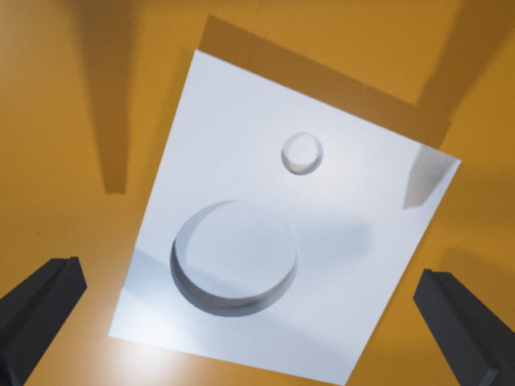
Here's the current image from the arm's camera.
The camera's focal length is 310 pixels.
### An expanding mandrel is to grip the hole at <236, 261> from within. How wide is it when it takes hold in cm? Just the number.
5

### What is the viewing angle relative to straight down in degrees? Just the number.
17

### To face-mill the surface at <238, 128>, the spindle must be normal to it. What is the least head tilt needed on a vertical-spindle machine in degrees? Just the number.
0

